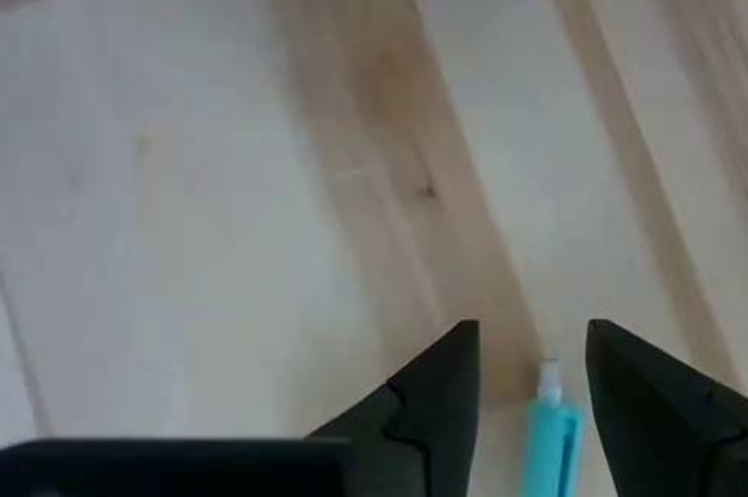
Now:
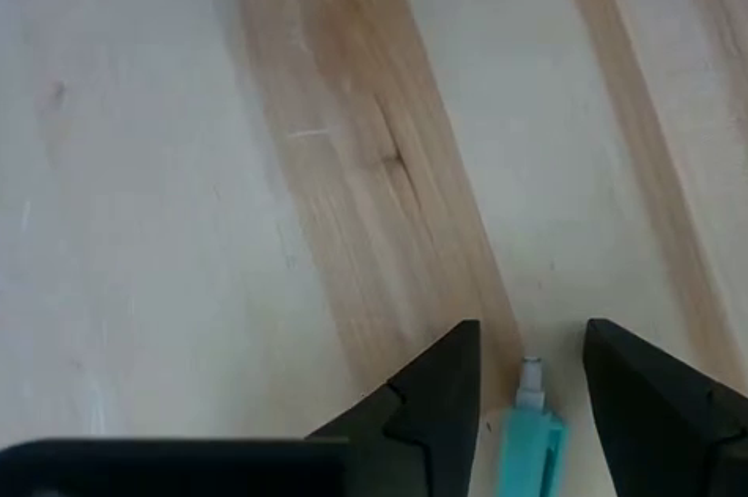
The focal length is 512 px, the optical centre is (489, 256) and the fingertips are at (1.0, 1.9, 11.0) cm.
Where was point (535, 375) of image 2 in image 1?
[553, 373]
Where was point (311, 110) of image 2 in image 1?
[354, 154]
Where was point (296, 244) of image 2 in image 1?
[347, 265]
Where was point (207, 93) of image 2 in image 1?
[270, 144]
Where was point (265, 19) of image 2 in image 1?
[317, 84]
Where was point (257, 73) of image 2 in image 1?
[310, 124]
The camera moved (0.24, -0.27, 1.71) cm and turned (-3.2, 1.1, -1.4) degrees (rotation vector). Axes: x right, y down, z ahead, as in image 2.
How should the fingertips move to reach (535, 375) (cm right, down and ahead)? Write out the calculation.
Match in image 1: (553, 373)
Lens distortion: small
Corrected for the turn = (553, 373) rotated by (3.2, -1.1, 1.4) degrees = (540, 344)
Disparity in y = 344 - 375 = -31 px
Pixels from centre = 344 - 256 = 88 px
Depth = (focal length · move down - pixels from centre · move ahead) / disparity = (512 · (-0.27) - 88 · 1.71) / (-31) = (-138.24 - 150.48) / (-31) = -288.72 / (-31) = 9.3 cm
Right of the camera = (x - centre x) · depth / focal length = (535 - 489) · 9.3 / 512 = 0.8 cm
Down from the camera = (y - centre y) · depth / focal length = (375 - 256) · 9.3 / 512 = 2.2 cm
From the fingertips = (right, down, depth) - fingertips = (0.8, 2.2, 9.3) - (1.0, 1.9, 11.0) = (-0.2, 0.3, -1.7) cm
Between the fingers? yes
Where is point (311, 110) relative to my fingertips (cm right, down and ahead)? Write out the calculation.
Match in image 1: (354, 154)
Lens distortion: small
Corrected for the turn = (354, 154) rotated by (3.2, -1.1, 1.4) degrees = (345, 120)
Disparity in x = 345 - 311 = 34 px
Pixels from centre = 345 - 489 = -144 px
Depth = (focal length · move right - pixels from centre · move ahead) / disparity = (512 · 0.24 - (-144) · 1.71) / 34 = (122.88 - (-246.24)) / 34 = 369.12 / 34 = 10.9 cm
Right of the camera = (x - centre x) · depth / focal length = (311 - 489) · 10.9 / 512 = -3.8 cm
Down from the camera = (y - centre y) · depth / focal length = (110 - 256) · 10.9 / 512 = -3.1 cm
From the fingertips = (right, down, depth) - fingertips = (-3.8, -3.1, 10.9) - (1.0, 1.9, 11.0) = (-4.8, -5.0, -0.1) cm
Between the fingers? no
